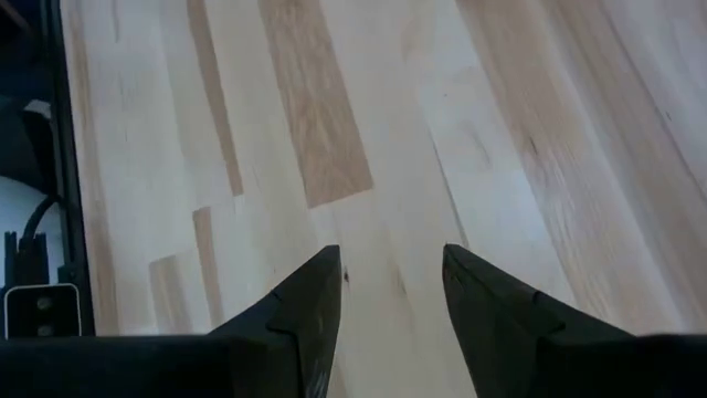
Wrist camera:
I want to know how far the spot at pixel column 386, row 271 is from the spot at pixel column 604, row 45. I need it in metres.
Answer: 0.186 metres
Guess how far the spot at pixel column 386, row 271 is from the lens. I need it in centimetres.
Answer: 21.9 centimetres
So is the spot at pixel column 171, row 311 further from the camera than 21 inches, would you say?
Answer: No
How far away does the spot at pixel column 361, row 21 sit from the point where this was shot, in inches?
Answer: 9.9 inches
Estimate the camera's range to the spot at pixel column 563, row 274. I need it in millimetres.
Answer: 195 millimetres
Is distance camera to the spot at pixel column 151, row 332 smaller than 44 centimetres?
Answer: Yes
